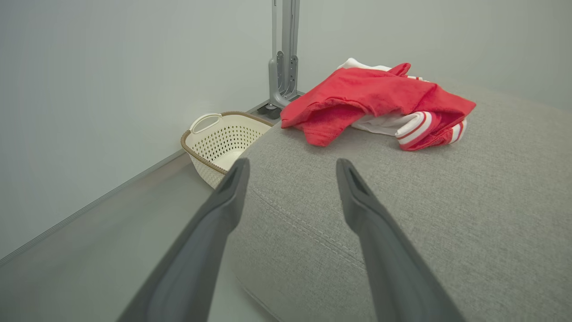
* **camera-to-cushion at (447,201) distance:** 8.2 in
* **camera-to-surface at (98,152) distance:** 19.1 in
* **camera-to-surface at (235,306) distance:** 16.7 in
